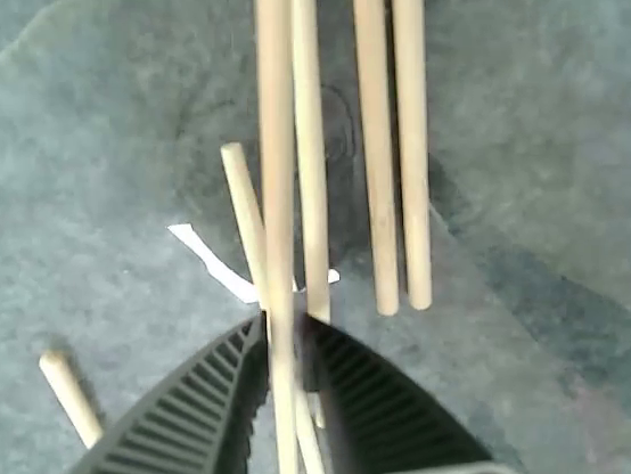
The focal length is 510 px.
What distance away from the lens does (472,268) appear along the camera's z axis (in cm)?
13.6

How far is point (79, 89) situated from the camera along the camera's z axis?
0.355ft

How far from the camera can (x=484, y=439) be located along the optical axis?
6.54 inches

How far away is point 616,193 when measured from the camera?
0.129 m

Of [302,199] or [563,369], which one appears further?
[563,369]

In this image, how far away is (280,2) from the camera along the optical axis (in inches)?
3.80

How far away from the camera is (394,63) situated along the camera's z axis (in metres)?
0.110

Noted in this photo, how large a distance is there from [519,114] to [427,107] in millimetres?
21

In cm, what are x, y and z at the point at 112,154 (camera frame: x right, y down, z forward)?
(-4.5, -1.8, 11.5)

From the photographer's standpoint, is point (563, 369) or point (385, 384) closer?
point (385, 384)

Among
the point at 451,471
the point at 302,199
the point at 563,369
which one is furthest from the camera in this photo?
the point at 563,369

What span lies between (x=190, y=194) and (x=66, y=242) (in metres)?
0.033

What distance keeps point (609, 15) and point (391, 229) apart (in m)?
0.064

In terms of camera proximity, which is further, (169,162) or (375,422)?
(169,162)

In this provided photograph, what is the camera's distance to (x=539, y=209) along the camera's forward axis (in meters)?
0.129

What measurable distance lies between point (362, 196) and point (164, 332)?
64 mm

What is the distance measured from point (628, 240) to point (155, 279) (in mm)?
123

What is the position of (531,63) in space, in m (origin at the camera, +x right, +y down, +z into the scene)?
(0.047, -0.038, 0.113)

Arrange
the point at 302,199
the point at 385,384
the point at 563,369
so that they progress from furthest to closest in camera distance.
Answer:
1. the point at 563,369
2. the point at 302,199
3. the point at 385,384

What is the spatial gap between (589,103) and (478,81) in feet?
0.087

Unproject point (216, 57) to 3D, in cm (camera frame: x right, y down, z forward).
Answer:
(-2.0, -3.7, 10.7)

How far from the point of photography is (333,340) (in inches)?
4.51

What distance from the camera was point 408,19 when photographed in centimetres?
10.4
